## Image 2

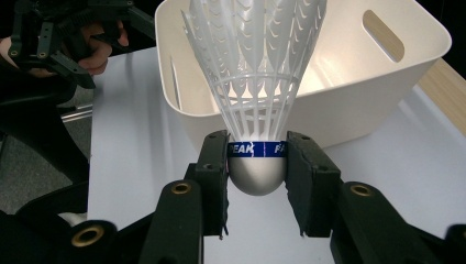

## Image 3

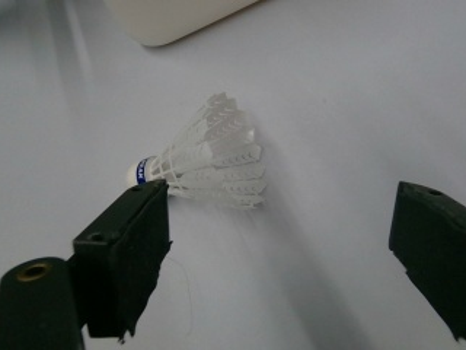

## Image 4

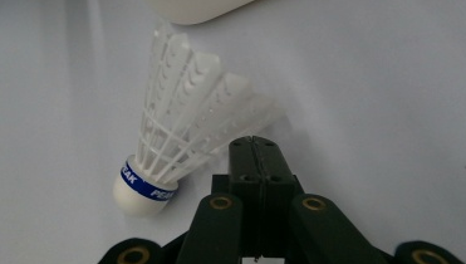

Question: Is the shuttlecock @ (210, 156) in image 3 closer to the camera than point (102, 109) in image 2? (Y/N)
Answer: Y

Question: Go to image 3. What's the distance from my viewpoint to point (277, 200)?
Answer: about 18 cm

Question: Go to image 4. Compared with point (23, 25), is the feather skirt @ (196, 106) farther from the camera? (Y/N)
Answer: N

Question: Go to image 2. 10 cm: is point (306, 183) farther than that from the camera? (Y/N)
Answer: N

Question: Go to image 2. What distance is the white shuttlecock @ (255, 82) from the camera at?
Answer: about 9 cm

